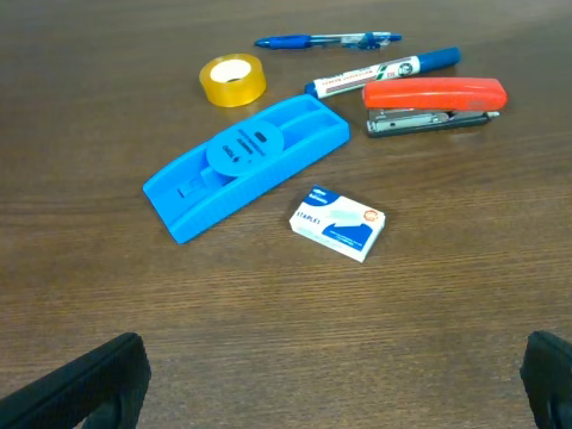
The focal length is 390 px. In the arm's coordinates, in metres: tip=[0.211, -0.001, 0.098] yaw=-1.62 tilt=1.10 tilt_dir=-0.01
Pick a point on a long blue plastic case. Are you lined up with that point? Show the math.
Long blue plastic case: pixel (211, 182)
Where the gripper would land, going straight down: (356, 423)
Offset right in the image ≈ -0.093 m
Offset up in the image ≈ 0.140 m
Image right, in the arm's axes = (cos(yaw), sin(yaw)) = (cos(-1.62), sin(-1.62)) = (-0.049, -0.999)
Image up, in the arm's axes = (-sin(yaw), cos(yaw)) = (0.999, -0.049)
Move = offset right × image right + offset up × image up = -0.093 × (-0.049, -0.999) + 0.140 × (0.999, -0.049) = (0.144, 0.086) m
Goal = tip + move = (0.211, -0.001) + (0.144, 0.086) = (0.355, 0.085) m
Length of the move = √(0.144² + 0.086²) = 0.168 m
Lined up (within 0.02 m)? 0.168 ≥ 0.02, so no
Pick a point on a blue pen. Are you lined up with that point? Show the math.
Blue pen: pixel (361, 41)
Where the gripper would land, going straight down: (356, 423)
Offset right in the image ≈ 0.011 m
Offset up in the image ≈ 0.323 m
Image right, in the arm's axes = (cos(yaw), sin(yaw)) = (cos(-1.62), sin(-1.62)) = (-0.049, -0.999)
Image up, in the arm's axes = (-sin(yaw), cos(yaw)) = (0.999, -0.049)
Move = offset right × image right + offset up × image up = 0.011 × (-0.049, -0.999) + 0.323 × (0.999, -0.049) = (0.322, -0.027) m
Goal = tip + move = (0.211, -0.001) + (0.322, -0.027) = (0.533, -0.028) m
Length of the move = √(0.322² + (-0.027)²) = 0.323 m
Lined up (within 0.02 m)? 0.323 ≥ 0.02, so no
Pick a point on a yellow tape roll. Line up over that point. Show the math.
Yellow tape roll: pixel (232, 78)
Where the gripper would land, going straight down: (356, 423)
Offset right in the image ≈ -0.102 m
Offset up in the image ≈ 0.264 m
Image right, in the arm's axes = (cos(yaw), sin(yaw)) = (cos(-1.62), sin(-1.62)) = (-0.049, -0.999)
Image up, in the arm's axes = (-sin(yaw), cos(yaw)) = (0.999, -0.049)
Move = offset right × image right + offset up × image up = -0.102 × (-0.049, -0.999) + 0.264 × (0.999, -0.049) = (0.269, 0.089) m
Goal = tip + move = (0.211, -0.001) + (0.269, 0.089) = (0.480, 0.088) m
Length of the move = √(0.269² + 0.089²) = 0.283 m
Lined up already (within 0.02 m)? 0.283 ≥ 0.02, so no
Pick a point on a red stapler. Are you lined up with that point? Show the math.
Red stapler: pixel (417, 105)
Where the gripper would land, going straight down: (356, 423)
Offset right in the image ≈ 0.048 m
Offset up in the image ≈ 0.197 m
Image right, in the arm's axes = (cos(yaw), sin(yaw)) = (cos(-1.62), sin(-1.62)) = (-0.049, -0.999)
Image up, in the arm's axes = (-sin(yaw), cos(yaw)) = (0.999, -0.049)
Move = offset right × image right + offset up × image up = 0.048 × (-0.049, -0.999) + 0.197 × (0.999, -0.049) = (0.194, -0.058) m
Goal = tip + move = (0.211, -0.001) + (0.194, -0.058) = (0.405, -0.059) m
Length of the move = √(0.194² + (-0.058)²) = 0.202 m
Lined up (within 0.02 m)? 0.202 ≥ 0.02, so no
